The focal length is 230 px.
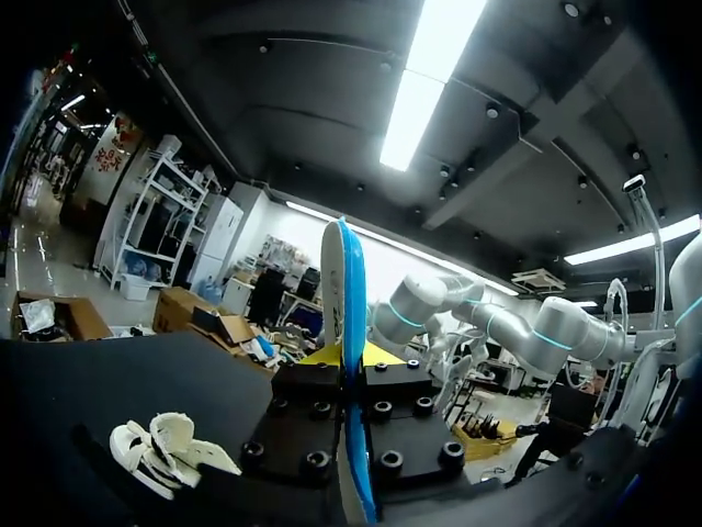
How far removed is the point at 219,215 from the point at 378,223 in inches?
122.14

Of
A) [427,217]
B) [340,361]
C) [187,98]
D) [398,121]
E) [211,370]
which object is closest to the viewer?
[340,361]

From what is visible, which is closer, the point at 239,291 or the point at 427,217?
the point at 239,291

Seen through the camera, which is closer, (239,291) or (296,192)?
(239,291)

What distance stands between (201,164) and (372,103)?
3110mm

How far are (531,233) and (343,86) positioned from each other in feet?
13.265

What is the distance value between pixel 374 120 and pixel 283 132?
1855 millimetres

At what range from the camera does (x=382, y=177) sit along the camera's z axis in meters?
4.023

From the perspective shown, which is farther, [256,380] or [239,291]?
[239,291]

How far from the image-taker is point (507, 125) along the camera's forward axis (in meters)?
1.829

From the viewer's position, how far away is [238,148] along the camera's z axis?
372.6cm

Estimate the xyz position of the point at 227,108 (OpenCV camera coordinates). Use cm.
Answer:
(-202.5, -241.0, 276.5)

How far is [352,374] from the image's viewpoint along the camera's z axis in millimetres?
93

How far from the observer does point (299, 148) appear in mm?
4045

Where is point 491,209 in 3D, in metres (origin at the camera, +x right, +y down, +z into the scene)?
(2.448, -0.853, 3.509)

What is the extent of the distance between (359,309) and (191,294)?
2144 mm

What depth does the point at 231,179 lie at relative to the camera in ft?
15.043

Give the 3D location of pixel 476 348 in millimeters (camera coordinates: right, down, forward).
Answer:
(909, 671, 1441)

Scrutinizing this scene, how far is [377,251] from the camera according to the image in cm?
504.3

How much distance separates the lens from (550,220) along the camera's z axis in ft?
9.248

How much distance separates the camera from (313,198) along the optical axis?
4762mm

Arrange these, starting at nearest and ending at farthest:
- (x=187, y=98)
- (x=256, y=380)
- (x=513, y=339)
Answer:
(x=513, y=339) → (x=256, y=380) → (x=187, y=98)

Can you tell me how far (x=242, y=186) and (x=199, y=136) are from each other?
1755 mm
